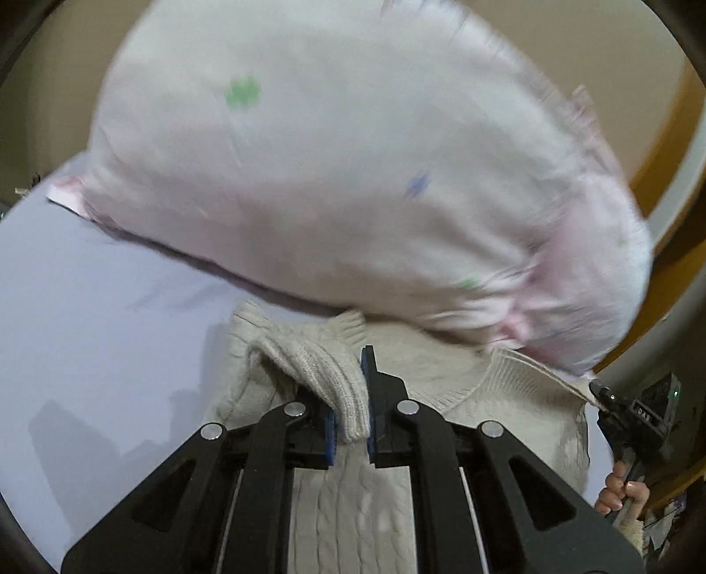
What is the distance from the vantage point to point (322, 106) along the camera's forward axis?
0.462 ft

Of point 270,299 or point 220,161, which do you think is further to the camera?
point 270,299

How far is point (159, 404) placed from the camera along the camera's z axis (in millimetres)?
120

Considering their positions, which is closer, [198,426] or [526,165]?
[198,426]

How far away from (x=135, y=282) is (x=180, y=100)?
13.1 centimetres

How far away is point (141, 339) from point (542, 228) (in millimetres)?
381

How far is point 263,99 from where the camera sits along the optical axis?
13.1cm

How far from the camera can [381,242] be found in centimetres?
19.2

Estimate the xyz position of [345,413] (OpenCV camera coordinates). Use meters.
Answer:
(-0.001, 0.038, 0.079)

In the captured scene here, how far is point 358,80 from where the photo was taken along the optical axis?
0.443ft

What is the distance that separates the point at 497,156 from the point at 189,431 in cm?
28.5

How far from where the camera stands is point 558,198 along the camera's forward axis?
0.758 feet

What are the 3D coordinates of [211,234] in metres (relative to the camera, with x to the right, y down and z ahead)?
(-0.094, -0.039, 0.169)

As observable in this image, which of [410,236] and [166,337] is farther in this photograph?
[410,236]

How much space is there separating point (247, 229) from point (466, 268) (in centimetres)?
18.3

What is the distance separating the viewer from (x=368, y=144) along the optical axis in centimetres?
15.6

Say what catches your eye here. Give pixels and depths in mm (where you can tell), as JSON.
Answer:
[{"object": "pink printed pillow", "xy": [353, 176], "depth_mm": 163}, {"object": "lavender bedsheet", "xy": [88, 300]}]

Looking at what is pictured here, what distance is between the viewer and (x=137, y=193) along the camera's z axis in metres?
0.141
